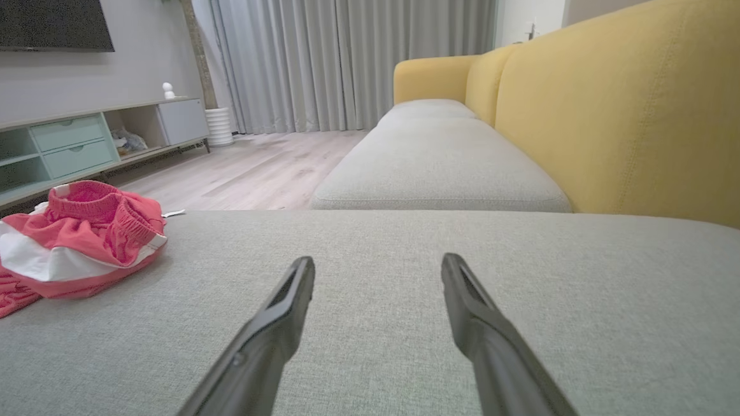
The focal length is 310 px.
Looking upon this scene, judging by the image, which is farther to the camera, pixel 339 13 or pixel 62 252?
pixel 339 13

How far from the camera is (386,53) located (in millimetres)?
3539

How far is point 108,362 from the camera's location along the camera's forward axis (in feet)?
0.756

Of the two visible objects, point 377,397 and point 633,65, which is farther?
point 633,65

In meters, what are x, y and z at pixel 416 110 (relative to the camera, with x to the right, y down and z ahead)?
(0.281, -0.581, 1.952)

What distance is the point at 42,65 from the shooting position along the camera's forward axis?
77.85 inches

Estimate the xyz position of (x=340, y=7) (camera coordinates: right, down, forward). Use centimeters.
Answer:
(-30.5, -206.5, 345.0)

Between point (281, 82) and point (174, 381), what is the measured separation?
4012 mm

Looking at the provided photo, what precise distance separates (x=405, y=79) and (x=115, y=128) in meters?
2.325

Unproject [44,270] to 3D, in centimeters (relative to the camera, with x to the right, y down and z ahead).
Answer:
(-31.7, 6.0, 29.2)

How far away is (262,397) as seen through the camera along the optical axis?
0.063m

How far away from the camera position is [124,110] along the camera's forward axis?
2.500 m

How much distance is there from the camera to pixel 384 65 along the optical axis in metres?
3.582

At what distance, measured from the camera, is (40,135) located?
1690mm

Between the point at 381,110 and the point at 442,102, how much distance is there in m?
1.473

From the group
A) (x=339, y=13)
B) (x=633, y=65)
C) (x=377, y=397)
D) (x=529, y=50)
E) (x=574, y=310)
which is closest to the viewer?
(x=377, y=397)

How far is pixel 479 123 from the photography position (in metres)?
1.407

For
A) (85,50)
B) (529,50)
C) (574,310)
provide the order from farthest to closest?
(85,50) > (529,50) > (574,310)

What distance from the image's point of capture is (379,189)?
0.680 m

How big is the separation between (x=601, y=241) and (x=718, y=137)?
0.330 metres

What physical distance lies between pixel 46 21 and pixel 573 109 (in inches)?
112.98

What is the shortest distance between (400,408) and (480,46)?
3.832 m

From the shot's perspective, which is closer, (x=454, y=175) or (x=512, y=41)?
(x=454, y=175)
